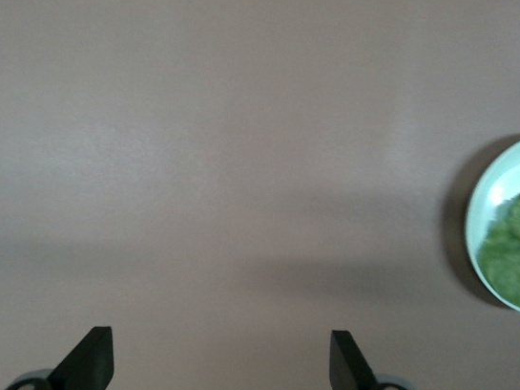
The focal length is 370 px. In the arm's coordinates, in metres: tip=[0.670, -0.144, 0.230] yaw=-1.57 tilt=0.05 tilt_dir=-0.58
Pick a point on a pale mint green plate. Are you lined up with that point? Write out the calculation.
Pale mint green plate: at (514, 172)
Where the gripper would land: (230, 256)
Gap right in the image ≈ 0.307 m
Gap up in the image ≈ 0.083 m
Image right, in the arm's axes = (cos(yaw), sin(yaw)) = (cos(-1.57), sin(-1.57)) = (0.001, -1.000)
Image up, in the arm's axes = (-sin(yaw), cos(yaw)) = (1.000, 0.001)
Move = gap right · image right + gap up · image up = 0.307 · (0.001, -1.000) + 0.083 · (1.000, 0.001) = (0.083, -0.307) m
Goal = tip + move = (0.670, -0.144) + (0.083, -0.307) = (0.753, -0.451) m
Distance to move = √(0.083² + (-0.307)²) = 0.318 m
Lined up (within 0.02 m)? 0.318 ≥ 0.02, so no
